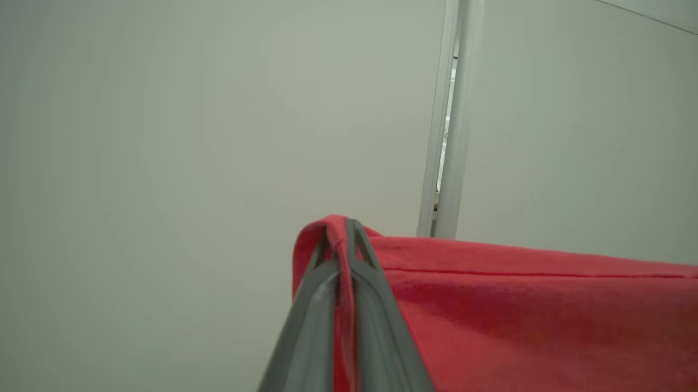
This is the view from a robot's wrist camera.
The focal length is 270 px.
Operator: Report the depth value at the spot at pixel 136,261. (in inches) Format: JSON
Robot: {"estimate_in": 15}
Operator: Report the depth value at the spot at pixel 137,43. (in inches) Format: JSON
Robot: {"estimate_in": 13}
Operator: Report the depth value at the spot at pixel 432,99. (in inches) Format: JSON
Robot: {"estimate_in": 15}
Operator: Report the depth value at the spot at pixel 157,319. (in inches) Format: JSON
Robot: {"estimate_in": 16}
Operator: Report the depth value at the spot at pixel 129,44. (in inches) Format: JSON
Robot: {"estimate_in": 13}
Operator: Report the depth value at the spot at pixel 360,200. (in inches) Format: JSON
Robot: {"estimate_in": 15}
